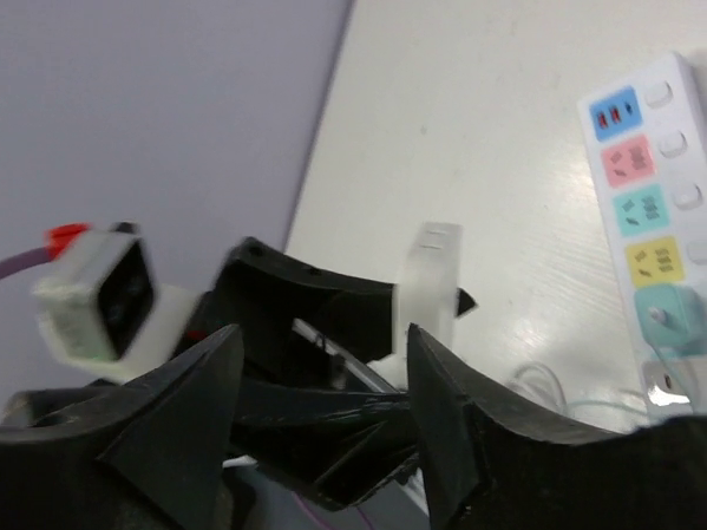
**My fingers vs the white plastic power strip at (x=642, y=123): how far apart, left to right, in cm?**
24.1 centimeters right

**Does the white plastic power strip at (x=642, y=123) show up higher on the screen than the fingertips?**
yep

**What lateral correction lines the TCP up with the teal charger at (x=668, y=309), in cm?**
22.4 centimeters right

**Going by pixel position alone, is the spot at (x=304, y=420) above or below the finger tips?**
below

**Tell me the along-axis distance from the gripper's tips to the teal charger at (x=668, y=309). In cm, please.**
10.1 centimeters

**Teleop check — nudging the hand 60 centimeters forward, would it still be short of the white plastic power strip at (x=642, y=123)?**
nope

